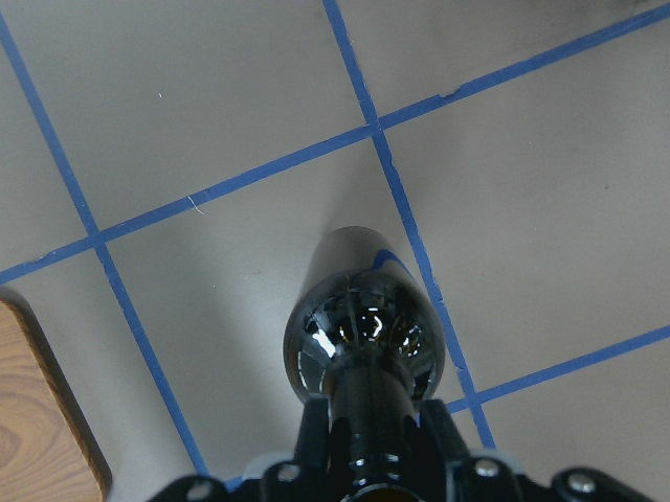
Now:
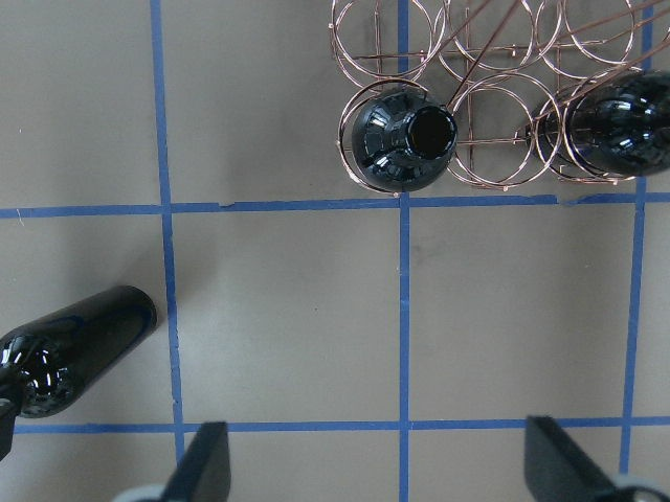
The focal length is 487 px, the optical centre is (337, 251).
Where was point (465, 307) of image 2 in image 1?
out of view
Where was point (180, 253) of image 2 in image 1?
[410, 178]
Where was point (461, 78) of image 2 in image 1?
out of view
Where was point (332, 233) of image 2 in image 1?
[600, 80]
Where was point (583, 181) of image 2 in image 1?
out of view
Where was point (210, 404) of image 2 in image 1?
[504, 356]
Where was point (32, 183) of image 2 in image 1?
[199, 157]
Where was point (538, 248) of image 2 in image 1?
out of view
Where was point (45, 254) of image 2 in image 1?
[243, 241]
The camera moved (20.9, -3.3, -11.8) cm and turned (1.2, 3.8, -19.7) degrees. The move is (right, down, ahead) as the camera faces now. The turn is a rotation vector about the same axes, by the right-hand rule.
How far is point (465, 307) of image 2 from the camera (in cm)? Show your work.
Same point in image 1: out of view, so can't triangulate
Estimated depth ≈ 50.6 cm
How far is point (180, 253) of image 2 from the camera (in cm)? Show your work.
Same point in image 1: (410, 178)
Lens distortion: small
Without the rotation = (410, 178) rotated by (-1.2, -3.8, 19.7) degrees = (396, 212)
Disparity in x = 396 - 180 = 216 px
Pixels from centre = 396 - 337 = 59 px
Depth = (focal length * move right - pixels from centre * move ahead) / disparity = (487 * 20.9 - 59 * (-11.8)) / 216 = (10178.3 - (-696.2)) / 216 = 10874.5 / 216 = 50.3 cm
